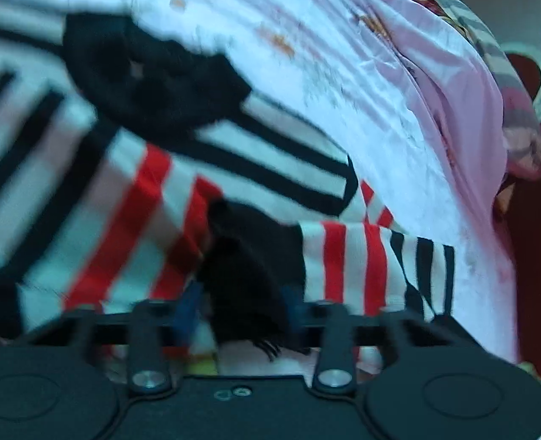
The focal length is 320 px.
Estimate depth: pixel (178, 81). (Unit: cm) roughly 20.3 centimetres
Taking depth into account, what's the distance between pixel (210, 354) and pixel (178, 81) in cm? roughly 18.0 centimetres
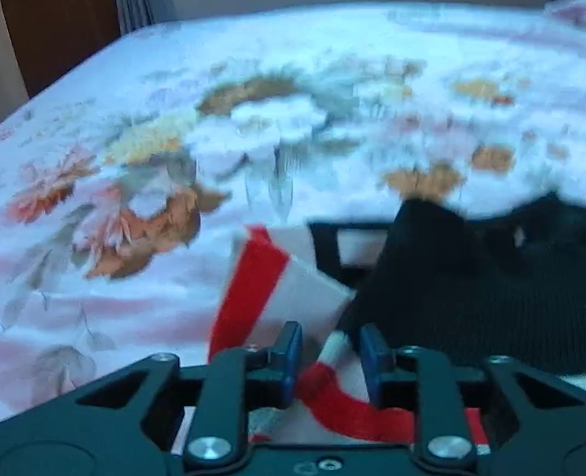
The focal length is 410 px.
Estimate depth: pixel (266, 313). (Unit: cm) roughly 16.8 centimetres
Taking depth into account, what's the distance between pixel (21, 356) and pixel (179, 314) in cm? roughly 11.6 centimetres
